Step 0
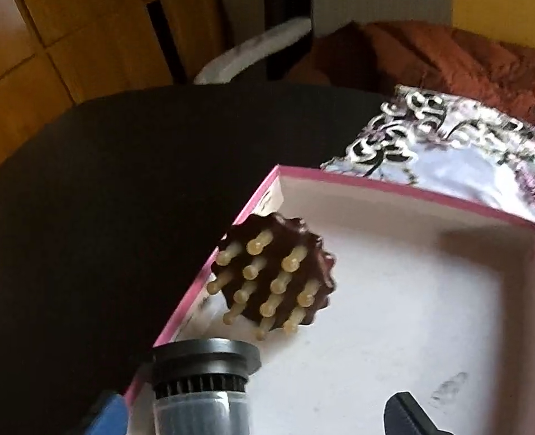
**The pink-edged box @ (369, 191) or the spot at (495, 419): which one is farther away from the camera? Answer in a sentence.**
Seen from the camera, of the pink-edged box @ (369, 191) and the spot at (495, 419) the further one is the pink-edged box @ (369, 191).

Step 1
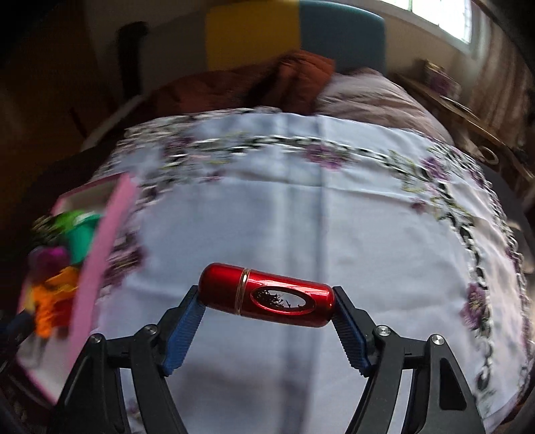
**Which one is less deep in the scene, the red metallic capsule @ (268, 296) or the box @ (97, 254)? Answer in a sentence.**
The red metallic capsule @ (268, 296) and the box @ (97, 254) differ in depth, and the closer of them is the red metallic capsule.

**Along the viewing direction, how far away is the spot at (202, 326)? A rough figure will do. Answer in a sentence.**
The camera is separated from the spot at (202, 326) by 6 inches.

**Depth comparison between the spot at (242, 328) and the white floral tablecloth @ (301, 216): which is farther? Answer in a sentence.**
Between the spot at (242, 328) and the white floral tablecloth @ (301, 216), the more distant from the lens is the white floral tablecloth @ (301, 216).

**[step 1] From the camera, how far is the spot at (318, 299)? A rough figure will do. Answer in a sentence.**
Along the camera's viewing axis, the spot at (318, 299) is 4 inches out.

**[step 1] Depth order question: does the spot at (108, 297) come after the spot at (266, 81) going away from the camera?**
No

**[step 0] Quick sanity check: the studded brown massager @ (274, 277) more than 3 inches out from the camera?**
Yes

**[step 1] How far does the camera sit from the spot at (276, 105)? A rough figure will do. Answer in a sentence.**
The distance from the camera to the spot at (276, 105) is 19 inches.

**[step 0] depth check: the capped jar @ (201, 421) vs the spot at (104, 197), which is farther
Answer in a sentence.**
Of the two, the capped jar @ (201, 421) and the spot at (104, 197), the farther is the spot at (104, 197).

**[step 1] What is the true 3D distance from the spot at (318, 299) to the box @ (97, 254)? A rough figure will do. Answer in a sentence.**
The real-world distance between the spot at (318, 299) and the box @ (97, 254) is approximately 9 inches.

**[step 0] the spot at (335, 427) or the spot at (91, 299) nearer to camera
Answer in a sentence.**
In the comparison between the spot at (335, 427) and the spot at (91, 299), the closer to the camera is the spot at (335, 427).

